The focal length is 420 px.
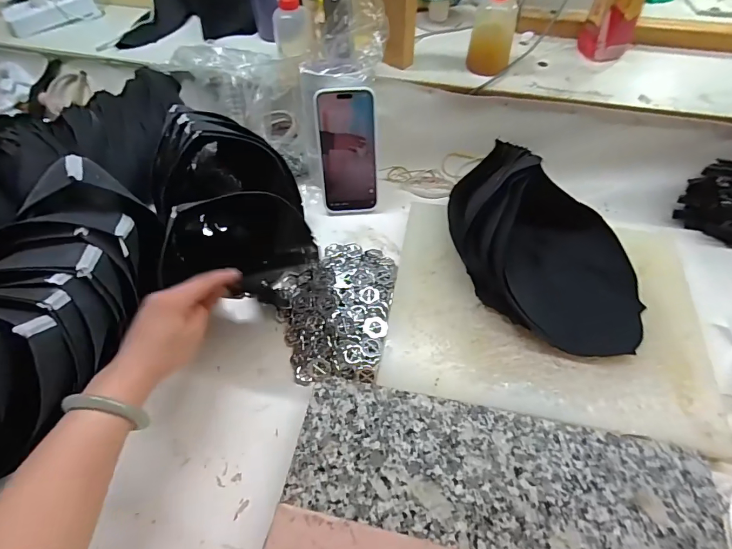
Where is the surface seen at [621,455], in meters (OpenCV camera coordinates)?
(0.240, 0.170, 0.392)

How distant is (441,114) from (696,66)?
39.8cm

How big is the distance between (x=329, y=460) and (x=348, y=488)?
3.0cm

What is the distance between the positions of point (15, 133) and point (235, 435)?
0.471 metres

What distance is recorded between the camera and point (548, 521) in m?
0.363

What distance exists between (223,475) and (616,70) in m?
0.779

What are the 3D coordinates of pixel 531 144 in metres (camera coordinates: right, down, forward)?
(0.261, -0.206, 0.660)

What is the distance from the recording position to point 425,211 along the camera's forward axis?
1.911 ft

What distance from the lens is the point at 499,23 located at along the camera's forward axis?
611 mm

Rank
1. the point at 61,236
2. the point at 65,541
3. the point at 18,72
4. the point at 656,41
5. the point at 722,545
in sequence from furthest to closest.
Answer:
the point at 18,72 > the point at 656,41 > the point at 61,236 > the point at 722,545 > the point at 65,541

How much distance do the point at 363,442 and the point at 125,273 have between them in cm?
33.4

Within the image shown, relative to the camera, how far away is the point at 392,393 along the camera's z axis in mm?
433

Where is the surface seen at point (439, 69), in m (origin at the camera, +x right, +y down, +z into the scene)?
(0.118, -0.328, 0.671)

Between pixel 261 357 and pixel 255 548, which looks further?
pixel 261 357

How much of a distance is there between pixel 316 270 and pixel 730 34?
73.4 centimetres

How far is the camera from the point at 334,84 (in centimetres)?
54.6

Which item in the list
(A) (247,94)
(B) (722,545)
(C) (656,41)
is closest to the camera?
(B) (722,545)

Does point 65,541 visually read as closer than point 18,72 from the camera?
Yes

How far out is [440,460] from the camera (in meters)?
0.394

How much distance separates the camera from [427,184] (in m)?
0.690

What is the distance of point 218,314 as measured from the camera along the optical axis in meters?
0.524

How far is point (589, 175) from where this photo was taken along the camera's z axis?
649 mm

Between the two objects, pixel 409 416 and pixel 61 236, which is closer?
pixel 409 416
